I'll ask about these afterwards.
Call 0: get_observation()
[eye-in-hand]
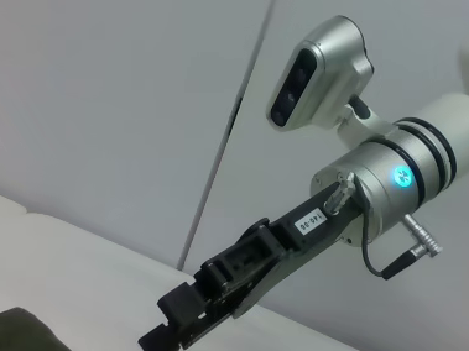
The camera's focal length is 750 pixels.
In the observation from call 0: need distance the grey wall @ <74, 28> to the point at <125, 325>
about 16.0 in
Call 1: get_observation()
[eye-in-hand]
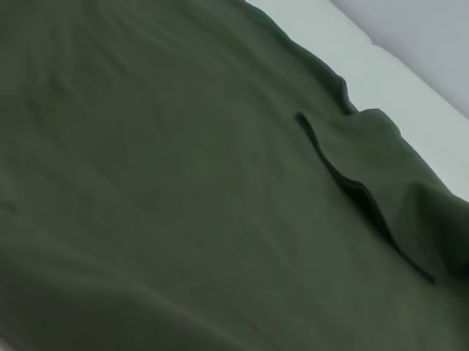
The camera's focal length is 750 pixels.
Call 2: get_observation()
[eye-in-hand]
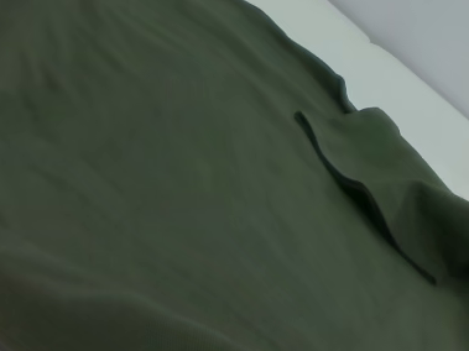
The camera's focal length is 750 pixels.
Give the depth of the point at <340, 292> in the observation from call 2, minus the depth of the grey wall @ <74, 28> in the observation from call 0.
-19.5 in
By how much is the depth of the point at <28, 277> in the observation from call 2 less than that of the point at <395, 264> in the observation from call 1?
7.8 in
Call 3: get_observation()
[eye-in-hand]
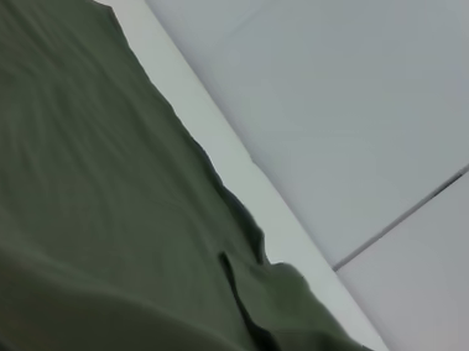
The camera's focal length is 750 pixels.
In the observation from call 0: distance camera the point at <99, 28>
about 34.5 in
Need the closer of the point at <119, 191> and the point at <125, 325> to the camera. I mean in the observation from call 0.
the point at <125, 325>
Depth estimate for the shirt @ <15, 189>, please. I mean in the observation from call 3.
about 14.9 in
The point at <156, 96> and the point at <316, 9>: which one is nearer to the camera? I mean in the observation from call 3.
the point at <156, 96>
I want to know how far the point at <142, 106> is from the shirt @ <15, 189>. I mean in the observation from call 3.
about 12.7 in
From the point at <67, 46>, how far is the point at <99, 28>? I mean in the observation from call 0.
about 1.8 in
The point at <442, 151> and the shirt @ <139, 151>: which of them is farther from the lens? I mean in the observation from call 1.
the point at <442, 151>
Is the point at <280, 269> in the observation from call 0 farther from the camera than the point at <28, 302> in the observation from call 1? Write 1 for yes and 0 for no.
1
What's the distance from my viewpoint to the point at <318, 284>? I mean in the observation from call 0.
about 32.3 in
